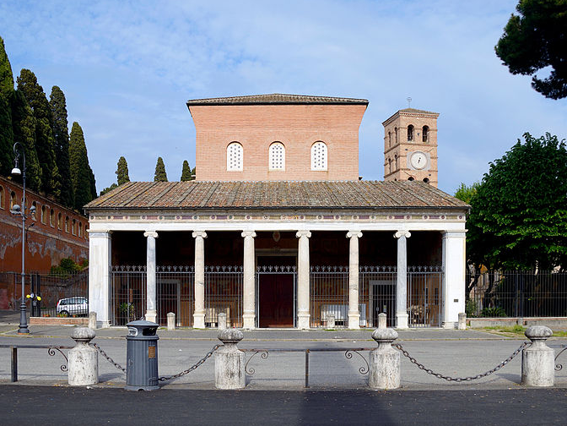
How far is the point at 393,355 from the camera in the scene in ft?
33.5

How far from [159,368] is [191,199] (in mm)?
13484

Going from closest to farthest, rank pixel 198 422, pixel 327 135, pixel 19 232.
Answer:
1. pixel 198 422
2. pixel 327 135
3. pixel 19 232

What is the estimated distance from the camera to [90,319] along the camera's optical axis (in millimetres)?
23722

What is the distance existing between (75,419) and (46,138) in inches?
1765

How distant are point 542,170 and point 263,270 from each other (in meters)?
13.9

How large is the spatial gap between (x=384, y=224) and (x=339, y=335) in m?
5.42

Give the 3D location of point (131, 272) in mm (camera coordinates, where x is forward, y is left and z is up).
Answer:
(24787, 6138, -2398)

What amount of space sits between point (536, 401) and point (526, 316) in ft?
62.1

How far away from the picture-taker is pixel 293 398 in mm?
9395

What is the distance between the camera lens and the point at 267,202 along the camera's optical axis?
83.0 feet

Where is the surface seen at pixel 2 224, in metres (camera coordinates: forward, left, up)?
(36.12, 16.49, -0.67)

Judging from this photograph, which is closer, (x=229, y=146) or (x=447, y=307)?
(x=447, y=307)

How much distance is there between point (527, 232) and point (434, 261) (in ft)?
14.4

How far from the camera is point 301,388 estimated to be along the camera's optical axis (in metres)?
10.2

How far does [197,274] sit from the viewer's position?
25164 millimetres

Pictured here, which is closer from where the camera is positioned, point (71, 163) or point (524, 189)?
point (524, 189)

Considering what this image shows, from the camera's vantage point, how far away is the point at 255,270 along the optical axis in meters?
28.8

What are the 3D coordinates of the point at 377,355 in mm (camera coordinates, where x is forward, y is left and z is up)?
(10247, -1576, -2380)

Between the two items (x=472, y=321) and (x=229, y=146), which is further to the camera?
(x=229, y=146)

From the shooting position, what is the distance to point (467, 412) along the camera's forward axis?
27.6 ft

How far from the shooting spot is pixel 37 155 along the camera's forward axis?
156ft

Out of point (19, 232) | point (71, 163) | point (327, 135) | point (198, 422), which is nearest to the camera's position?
point (198, 422)
